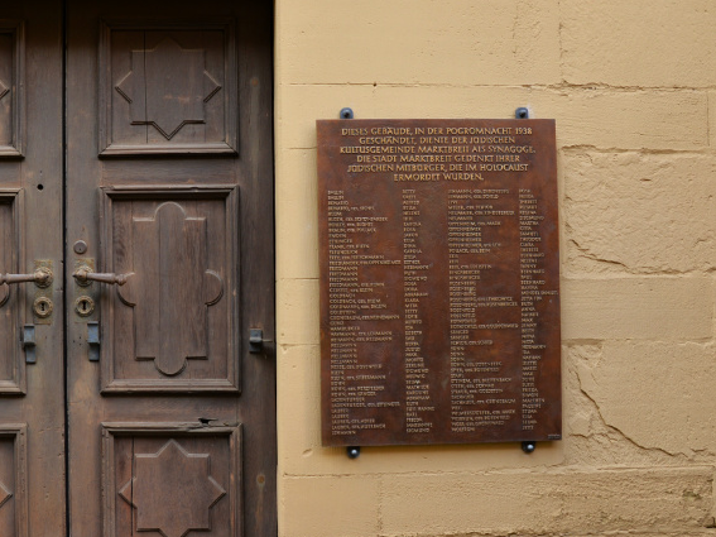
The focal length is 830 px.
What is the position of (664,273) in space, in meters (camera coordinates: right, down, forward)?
(1.16, 0.02, 3.35)

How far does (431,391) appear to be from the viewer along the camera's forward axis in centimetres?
316

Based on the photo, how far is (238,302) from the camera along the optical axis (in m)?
3.33

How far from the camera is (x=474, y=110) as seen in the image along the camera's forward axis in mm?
3251

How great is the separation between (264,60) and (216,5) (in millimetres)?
304

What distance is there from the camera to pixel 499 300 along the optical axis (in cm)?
321

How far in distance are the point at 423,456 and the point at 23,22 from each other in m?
2.37

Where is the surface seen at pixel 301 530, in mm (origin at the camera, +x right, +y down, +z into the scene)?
(-214, 979, 3077)

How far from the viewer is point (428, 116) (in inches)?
127

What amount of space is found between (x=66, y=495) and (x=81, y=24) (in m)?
1.93

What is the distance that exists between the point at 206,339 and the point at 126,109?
1.00m

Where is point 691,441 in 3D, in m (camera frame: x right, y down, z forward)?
(1.26, 0.66, 3.34)

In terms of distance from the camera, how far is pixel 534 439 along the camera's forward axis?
10.5 feet

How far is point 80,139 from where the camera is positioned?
10.7 ft

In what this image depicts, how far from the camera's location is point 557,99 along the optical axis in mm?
3308

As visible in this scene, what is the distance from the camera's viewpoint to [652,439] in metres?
3.32

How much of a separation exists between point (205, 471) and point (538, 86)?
1998 millimetres

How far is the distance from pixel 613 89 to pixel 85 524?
2.69 m
